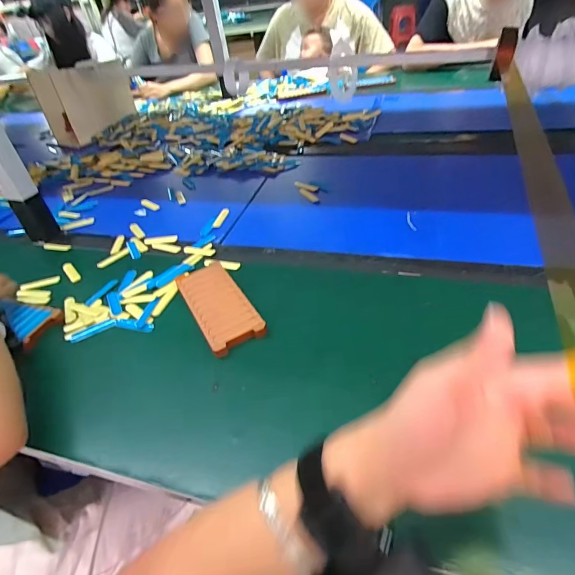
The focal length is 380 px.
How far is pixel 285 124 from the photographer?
3.234ft

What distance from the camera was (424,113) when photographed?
1009 mm

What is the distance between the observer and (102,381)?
0.47 m

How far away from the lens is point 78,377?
47.9 cm

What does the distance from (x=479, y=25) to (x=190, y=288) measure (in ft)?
4.85

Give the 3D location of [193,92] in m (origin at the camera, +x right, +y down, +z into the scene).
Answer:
(-0.367, -0.764, 1.473)

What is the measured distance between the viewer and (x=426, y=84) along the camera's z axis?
53.06 inches

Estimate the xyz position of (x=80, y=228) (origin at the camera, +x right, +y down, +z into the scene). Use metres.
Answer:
(-0.407, -0.117, 0.738)

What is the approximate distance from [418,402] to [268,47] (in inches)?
74.01

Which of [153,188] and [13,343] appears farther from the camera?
[153,188]

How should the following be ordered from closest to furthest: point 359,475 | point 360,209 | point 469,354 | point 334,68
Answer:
point 469,354 < point 359,475 < point 360,209 < point 334,68

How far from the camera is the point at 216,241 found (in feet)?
2.14

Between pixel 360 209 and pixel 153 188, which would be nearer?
pixel 360 209

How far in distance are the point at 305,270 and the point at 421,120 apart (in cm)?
66.1

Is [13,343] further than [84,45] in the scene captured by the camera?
No

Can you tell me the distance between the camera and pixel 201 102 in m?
1.29

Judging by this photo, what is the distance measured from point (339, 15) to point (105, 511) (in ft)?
6.01

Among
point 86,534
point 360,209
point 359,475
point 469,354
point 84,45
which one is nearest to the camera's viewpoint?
point 469,354

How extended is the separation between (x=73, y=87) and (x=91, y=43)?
100.7 centimetres

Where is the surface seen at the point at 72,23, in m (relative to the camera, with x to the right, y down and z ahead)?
(-0.993, -1.217, 1.731)

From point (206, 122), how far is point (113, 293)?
2.340 ft

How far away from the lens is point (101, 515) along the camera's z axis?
21.35 inches

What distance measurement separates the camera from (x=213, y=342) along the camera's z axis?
1.527 feet
